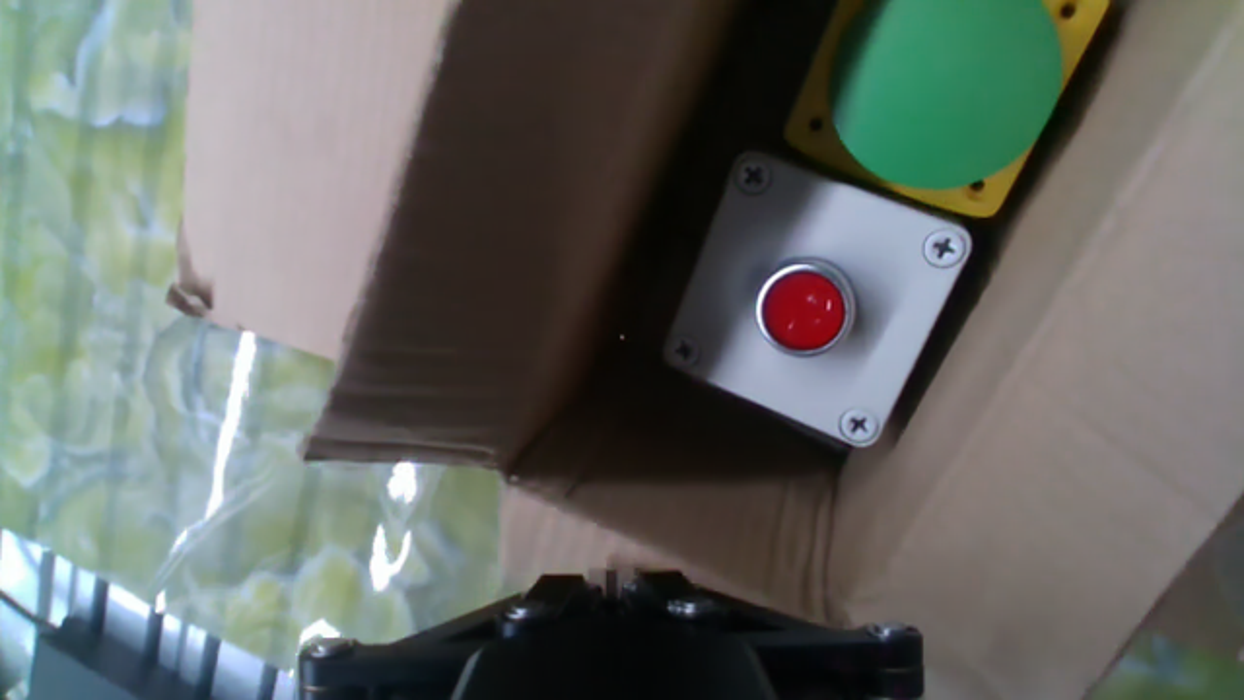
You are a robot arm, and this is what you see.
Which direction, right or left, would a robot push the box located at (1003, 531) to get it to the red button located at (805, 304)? Left
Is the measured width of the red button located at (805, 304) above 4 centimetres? No
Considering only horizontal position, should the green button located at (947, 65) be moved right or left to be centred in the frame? Left
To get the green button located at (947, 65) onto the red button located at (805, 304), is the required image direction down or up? Down
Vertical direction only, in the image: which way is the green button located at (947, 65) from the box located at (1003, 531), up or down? Up
